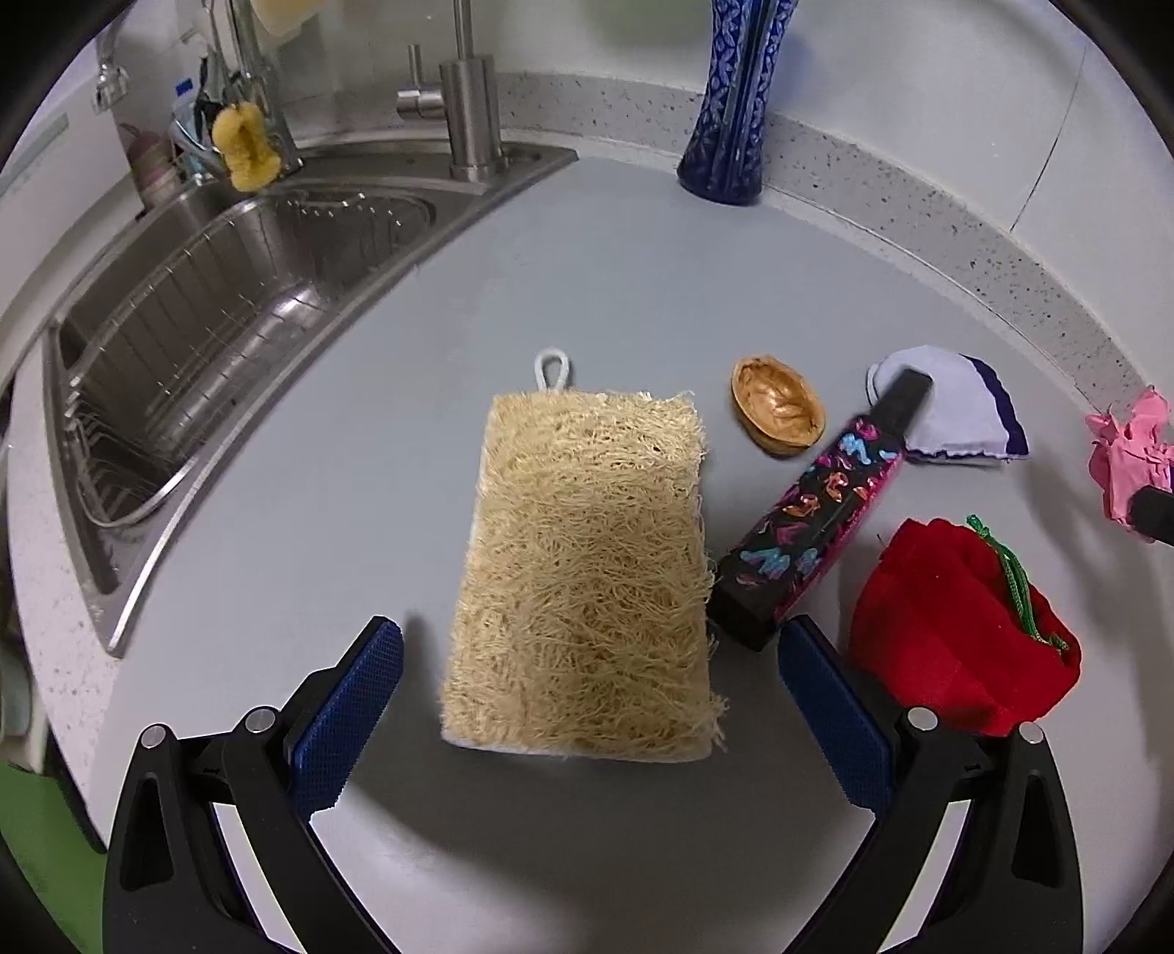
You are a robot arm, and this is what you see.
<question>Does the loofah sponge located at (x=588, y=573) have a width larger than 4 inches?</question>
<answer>Nope.</answer>
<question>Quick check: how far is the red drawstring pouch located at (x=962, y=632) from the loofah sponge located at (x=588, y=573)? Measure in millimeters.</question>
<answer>94 millimeters.</answer>
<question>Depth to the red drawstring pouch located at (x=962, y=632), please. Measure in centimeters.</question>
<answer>7.6 centimeters.</answer>
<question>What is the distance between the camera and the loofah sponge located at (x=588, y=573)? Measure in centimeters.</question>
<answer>10.5 centimeters.</answer>
